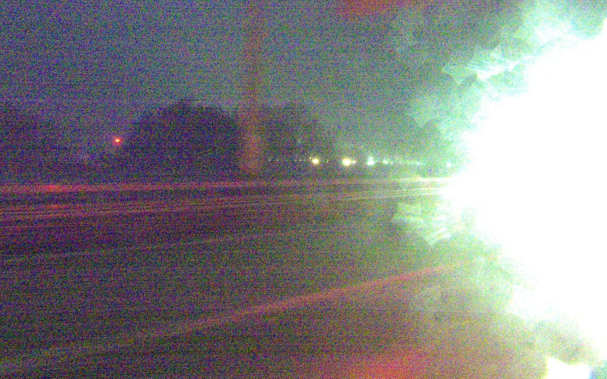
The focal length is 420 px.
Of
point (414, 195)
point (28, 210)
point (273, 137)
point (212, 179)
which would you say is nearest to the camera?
point (28, 210)

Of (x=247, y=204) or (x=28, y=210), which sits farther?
(x=247, y=204)

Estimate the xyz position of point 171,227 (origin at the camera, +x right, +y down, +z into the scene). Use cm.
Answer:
(-320, 90, 1016)

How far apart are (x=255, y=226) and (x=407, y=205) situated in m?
6.99

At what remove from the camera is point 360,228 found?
11.0 meters

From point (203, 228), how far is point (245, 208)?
1.93m

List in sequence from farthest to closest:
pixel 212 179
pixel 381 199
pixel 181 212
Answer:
pixel 381 199 → pixel 212 179 → pixel 181 212

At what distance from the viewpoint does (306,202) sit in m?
13.9

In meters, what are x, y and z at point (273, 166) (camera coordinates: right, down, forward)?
(-0.89, -0.65, 12.43)

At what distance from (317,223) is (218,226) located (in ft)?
11.9

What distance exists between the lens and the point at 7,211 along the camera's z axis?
8292 mm

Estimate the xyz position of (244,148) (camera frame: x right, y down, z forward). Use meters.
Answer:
(-1.87, -1.23, 13.19)

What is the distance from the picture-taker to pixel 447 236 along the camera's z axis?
9.81m

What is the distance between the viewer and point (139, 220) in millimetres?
10428

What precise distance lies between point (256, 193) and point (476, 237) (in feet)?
19.2

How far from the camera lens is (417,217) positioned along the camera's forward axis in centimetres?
1350

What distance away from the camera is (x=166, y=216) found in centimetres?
1063

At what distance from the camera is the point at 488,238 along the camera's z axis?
31.3ft

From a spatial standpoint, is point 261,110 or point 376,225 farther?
point 261,110

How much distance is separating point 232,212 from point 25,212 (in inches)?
200

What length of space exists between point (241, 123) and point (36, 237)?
660 centimetres

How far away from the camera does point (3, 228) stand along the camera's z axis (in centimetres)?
830
